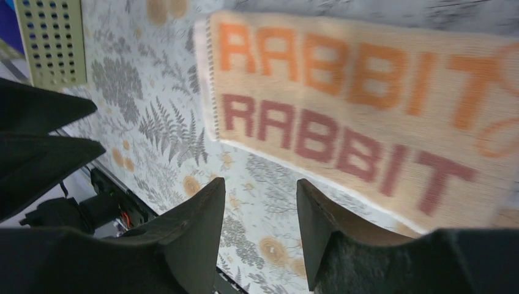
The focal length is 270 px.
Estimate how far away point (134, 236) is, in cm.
6.7
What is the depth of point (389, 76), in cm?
17.4
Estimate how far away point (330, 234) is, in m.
0.074
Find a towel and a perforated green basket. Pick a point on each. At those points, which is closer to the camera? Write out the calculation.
Towel: at (375, 105), depth ≈ 18.5 cm
Perforated green basket: at (49, 18), depth ≈ 38.6 cm
Depths: 18.5 < 38.6
Closer to the camera: towel
